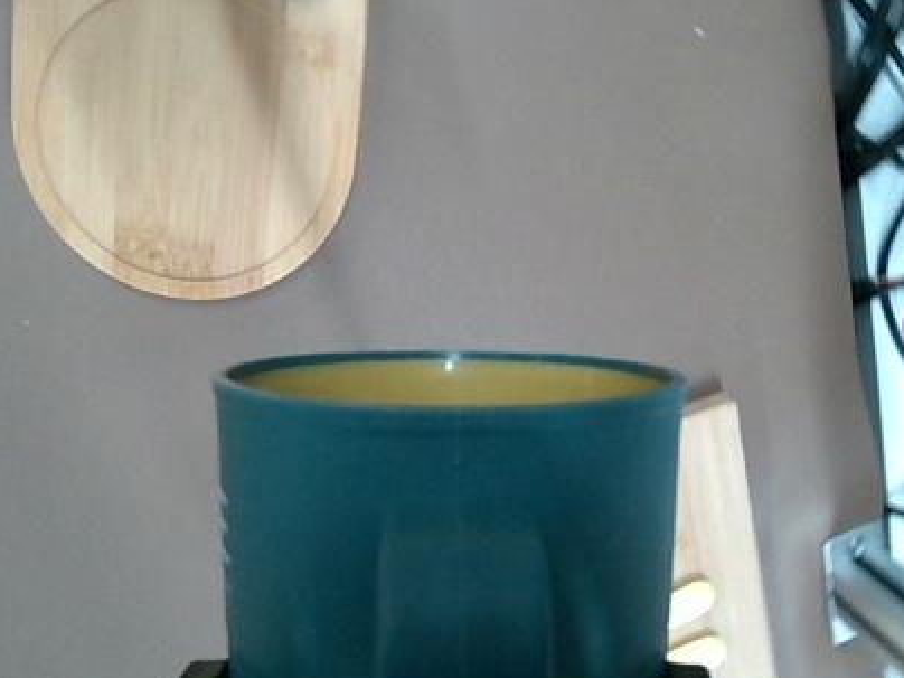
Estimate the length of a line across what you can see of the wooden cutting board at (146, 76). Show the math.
True span ≈ 13.8 cm
Edges: (12, 76), (361, 76)
Span in the image = 361 - 12 = 349 px
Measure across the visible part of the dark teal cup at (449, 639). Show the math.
True span ≈ 6.1 cm
Edges: (229, 639), (665, 639)
Span in the image = 665 - 229 = 436 px
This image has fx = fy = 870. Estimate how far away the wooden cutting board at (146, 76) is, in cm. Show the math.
Depth = focal length * true span / span in the image = 870 * 13.8 / 349 = 34.4 cm
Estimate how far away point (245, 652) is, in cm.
11.7
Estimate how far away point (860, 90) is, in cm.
43.4
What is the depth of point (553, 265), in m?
0.432
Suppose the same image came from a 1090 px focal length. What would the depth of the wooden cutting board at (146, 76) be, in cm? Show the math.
Depth = focal length * true span / span in the image = 1090 * 13.8 / 349 = 43.1 cm
